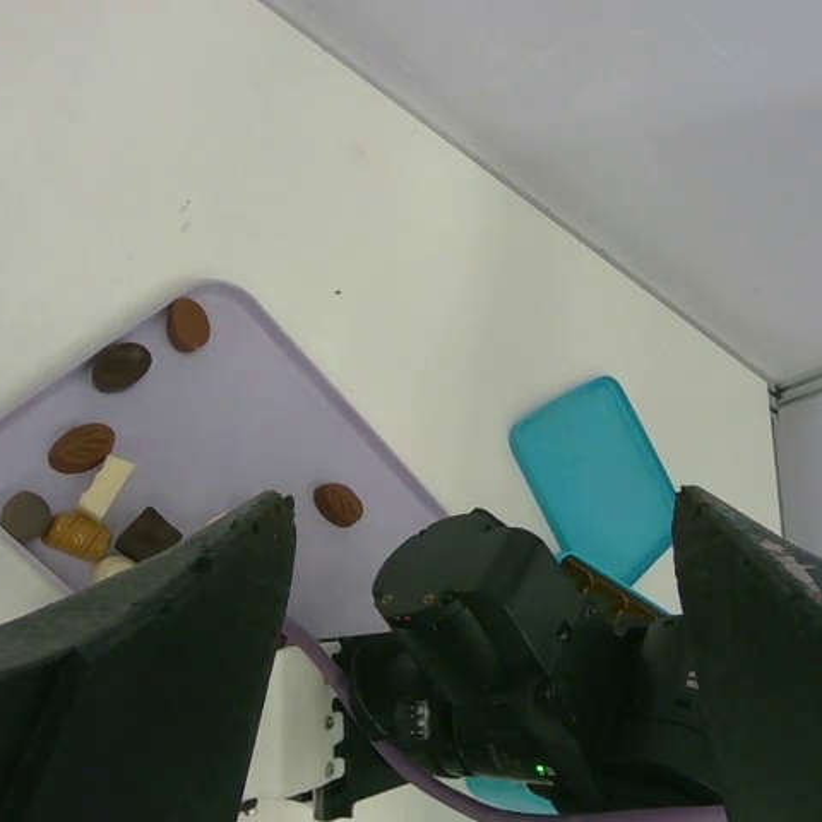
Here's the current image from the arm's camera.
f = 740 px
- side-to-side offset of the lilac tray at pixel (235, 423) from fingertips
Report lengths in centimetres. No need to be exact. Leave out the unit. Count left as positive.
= 17
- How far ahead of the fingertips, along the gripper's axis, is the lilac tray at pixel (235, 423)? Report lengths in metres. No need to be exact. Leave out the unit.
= 0.23
